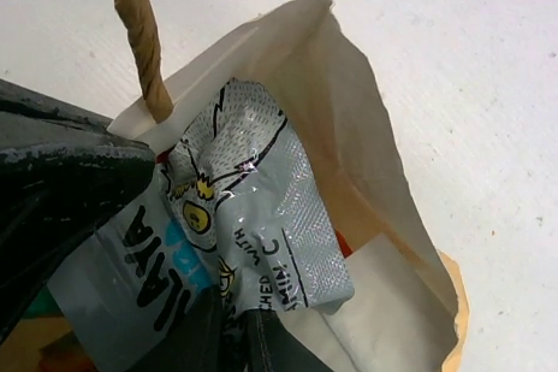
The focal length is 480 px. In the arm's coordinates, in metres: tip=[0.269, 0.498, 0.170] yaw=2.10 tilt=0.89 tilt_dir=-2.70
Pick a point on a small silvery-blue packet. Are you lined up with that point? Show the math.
Small silvery-blue packet: pixel (259, 206)
Going straight down, the gripper lands at: (234, 300)
Gap right in the image ≈ 0.003 m
Gap up in the image ≈ 0.027 m
Image right, in the arm's axes = (cos(yaw), sin(yaw)) = (cos(2.10), sin(2.10)) = (-0.505, 0.863)
Image up, in the arm's axes = (-sin(yaw), cos(yaw)) = (-0.863, -0.505)
Move = gap right · image right + gap up · image up = 0.003 · (-0.505, 0.863) + 0.027 · (-0.863, -0.505) = (-0.025, -0.011) m
Goal = tip + move = (0.269, 0.498) + (-0.025, -0.011) = (0.244, 0.487) m
Length of the move = √((-0.025)² + (-0.011)²) = 0.027 m
Lined up (within 0.02 m)? 0.027 ≥ 0.02, so no
